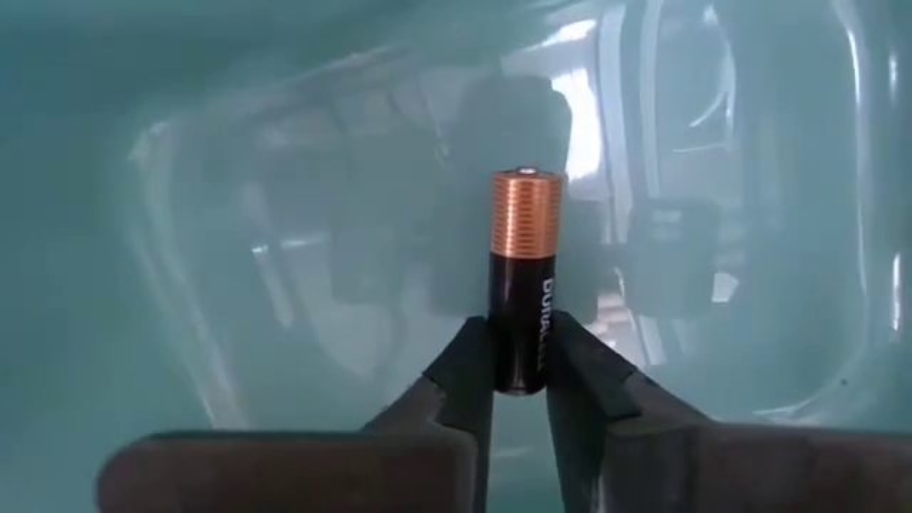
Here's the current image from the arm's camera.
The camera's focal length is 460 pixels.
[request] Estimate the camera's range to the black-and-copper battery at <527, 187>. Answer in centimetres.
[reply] 8.8 centimetres
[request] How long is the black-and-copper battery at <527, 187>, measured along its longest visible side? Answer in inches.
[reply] 1.8 inches
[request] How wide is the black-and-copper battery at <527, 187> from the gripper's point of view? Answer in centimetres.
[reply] 1.3 centimetres
